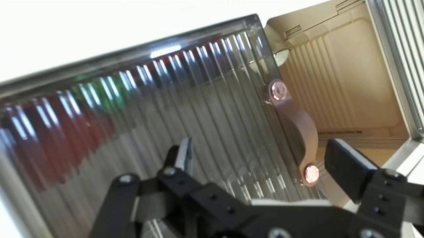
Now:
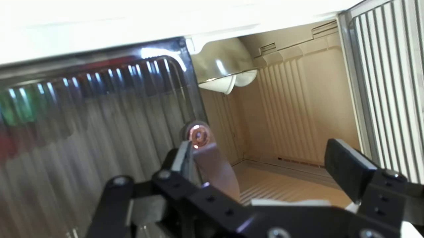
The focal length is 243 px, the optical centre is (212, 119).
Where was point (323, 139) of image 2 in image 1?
[357, 106]
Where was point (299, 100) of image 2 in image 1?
[329, 74]
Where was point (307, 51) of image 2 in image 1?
[333, 27]
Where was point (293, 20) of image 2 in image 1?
out of view
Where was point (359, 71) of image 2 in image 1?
[389, 34]
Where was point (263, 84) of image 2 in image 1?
[290, 65]
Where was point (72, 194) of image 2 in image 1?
[199, 140]
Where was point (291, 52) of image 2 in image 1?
[316, 31]
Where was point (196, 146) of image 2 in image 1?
[277, 99]
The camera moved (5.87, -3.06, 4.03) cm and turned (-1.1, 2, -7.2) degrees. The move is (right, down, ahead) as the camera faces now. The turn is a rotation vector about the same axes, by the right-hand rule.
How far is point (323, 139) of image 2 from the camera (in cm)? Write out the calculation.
In image 1: (357, 106)
Lens distortion: small
Without the rotation = (357, 106) rotated by (1.1, -2, 7.2) degrees = (347, 119)
Disparity in x = 347 - 323 = 24 px
Pixels from centre = 347 - 212 = 135 px
Depth = (focal length * move right - pixels from centre * move ahead) / disparity = (243 * 5.87 - 135 * 4.03) / 24 = (1426.41 - 544.05) / 24 = 882.36 / 24 = 36.8 cm
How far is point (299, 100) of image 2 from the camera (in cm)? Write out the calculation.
In image 1: (329, 74)
Lens distortion: small
Without the rotation = (329, 74) rotated by (1.1, -2, 7.2) degrees = (324, 84)
Disparity in x = 324 - 299 = 25 px
Pixels from centre = 324 - 212 = 112 px
Depth = (focal length * move right - pixels from centre * move ahead) / disparity = (243 * 5.87 - 112 * 4.03) / 25 = (1426.41 - 451.36) / 25 = 975.05 / 25 = 39.0 cm
